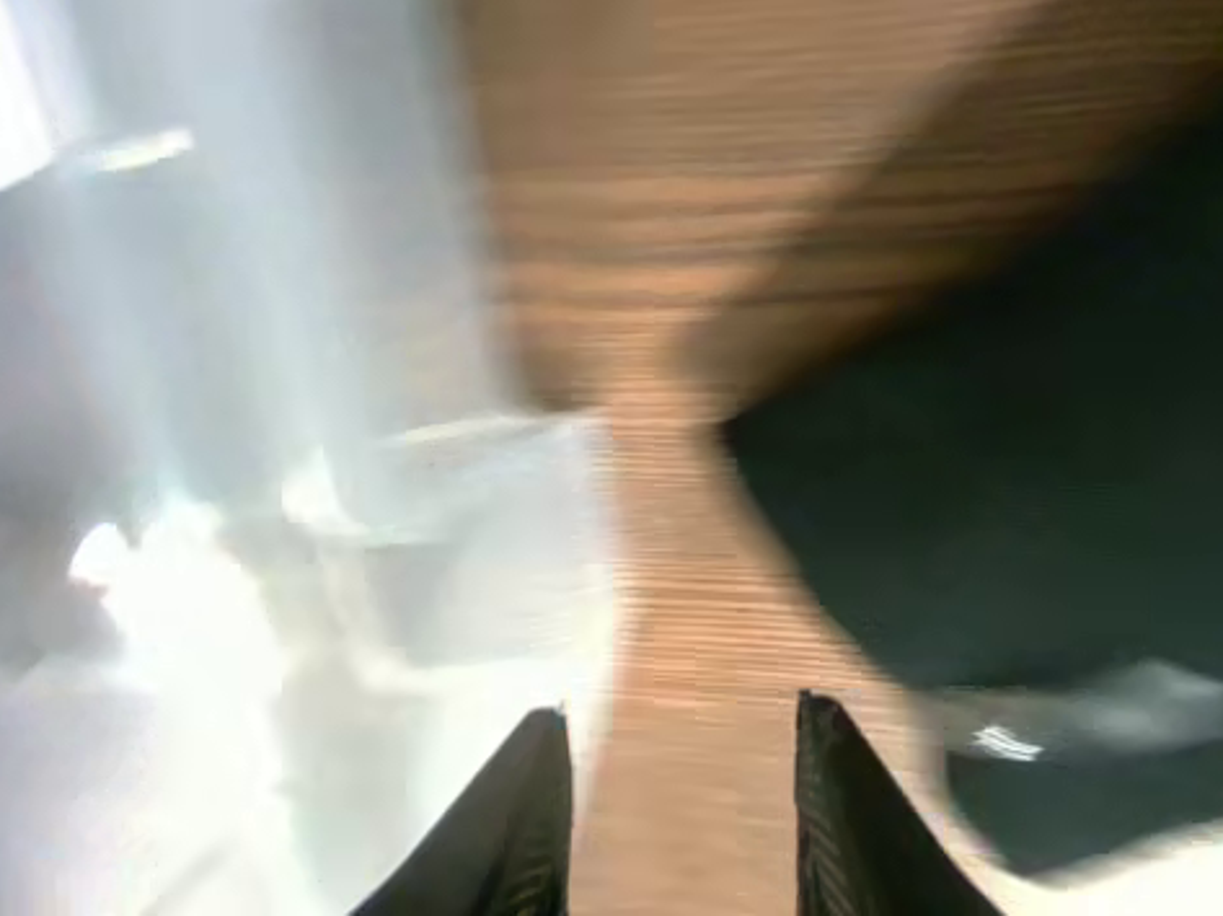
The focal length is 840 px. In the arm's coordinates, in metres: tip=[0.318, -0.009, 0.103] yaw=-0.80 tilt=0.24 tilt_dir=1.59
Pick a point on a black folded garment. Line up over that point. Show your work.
Black folded garment: at (1120, 503)
Going straight down, the gripper lands at: (731, 472)
Gap right in the picture ≈ 0.086 m
Gap up in the picture ≈ -0.001 m
Picture right, in the arm's axes = (cos(yaw), sin(yaw)) = (cos(-0.80), sin(-0.80)) = (0.697, -0.717)
Picture up, in the arm's axes = (-sin(yaw), cos(yaw)) = (0.717, 0.697)
Move = gap right · picture right + gap up · picture up = 0.086 · (0.697, -0.717) + (-0.001) · (0.717, 0.697) = (0.059, -0.062) m
Goal = tip + move = (0.318, -0.009) + (0.059, -0.062) = (0.377, -0.071) m
Distance to move = √(0.059² + (-0.062)²) = 0.086 m
Lined up before moving (within 0.02 m)? 0.086 ≥ 0.02, so no
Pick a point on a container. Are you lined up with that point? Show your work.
Container: at (215, 503)
Going straight down, the gripper lands at: (731, 472)
Gap right in the picture ≈ -0.147 m
Gap up in the picture ≈ -0.021 m
Picture right, in the arm's axes = (cos(yaw), sin(yaw)) = (cos(-0.80), sin(-0.80)) = (0.697, -0.717)
Picture up, in the arm's axes = (-sin(yaw), cos(yaw)) = (0.717, 0.697)
Move = gap right · picture right + gap up · picture up = -0.147 · (0.697, -0.717) + (-0.021) · (0.717, 0.697) = (-0.118, 0.091) m
Goal = tip + move = (0.318, -0.009) + (-0.118, 0.091) = (0.200, 0.082) m
Distance to move = √((-0.118)² + 0.091²) = 0.149 m
Lined up (within 0.02 m)? 0.149 ≥ 0.02, so no
